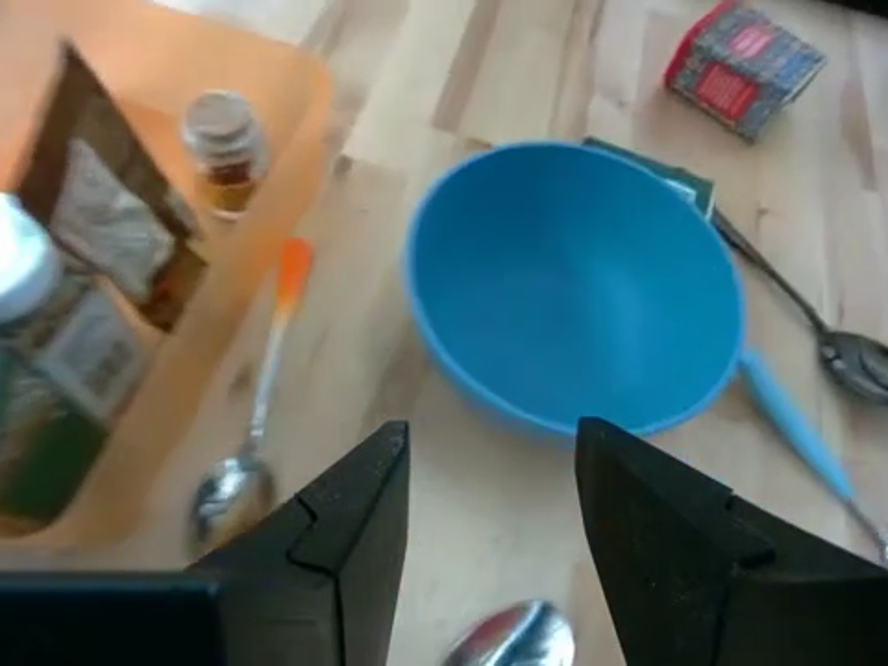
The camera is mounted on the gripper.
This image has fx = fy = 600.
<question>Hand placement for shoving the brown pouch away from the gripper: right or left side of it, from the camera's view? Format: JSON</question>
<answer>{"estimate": "right"}</answer>
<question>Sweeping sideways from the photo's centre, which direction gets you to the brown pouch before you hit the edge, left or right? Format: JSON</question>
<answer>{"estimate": "left"}</answer>
